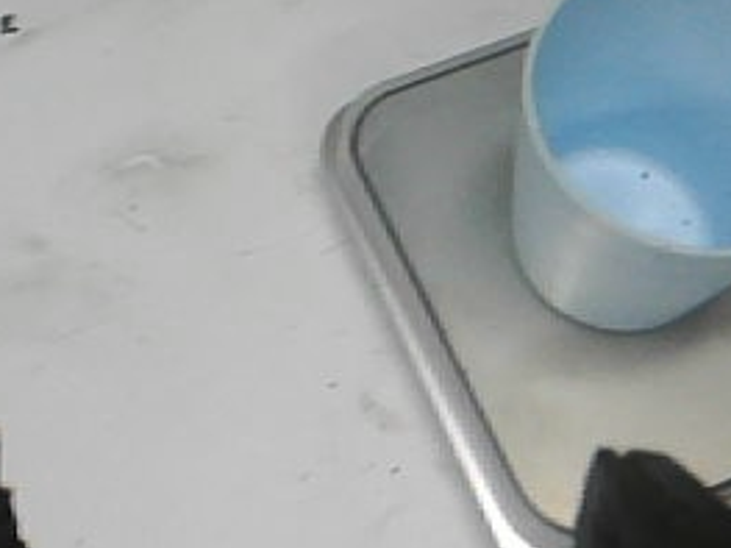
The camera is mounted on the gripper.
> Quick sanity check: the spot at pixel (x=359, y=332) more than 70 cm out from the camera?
no
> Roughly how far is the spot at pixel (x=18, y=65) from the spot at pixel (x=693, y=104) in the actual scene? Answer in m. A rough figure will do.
0.22
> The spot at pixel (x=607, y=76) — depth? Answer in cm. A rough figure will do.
35
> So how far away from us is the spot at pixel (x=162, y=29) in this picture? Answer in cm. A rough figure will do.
44
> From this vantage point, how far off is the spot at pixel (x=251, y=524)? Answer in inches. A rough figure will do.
15
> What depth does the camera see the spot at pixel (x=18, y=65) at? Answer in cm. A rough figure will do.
44
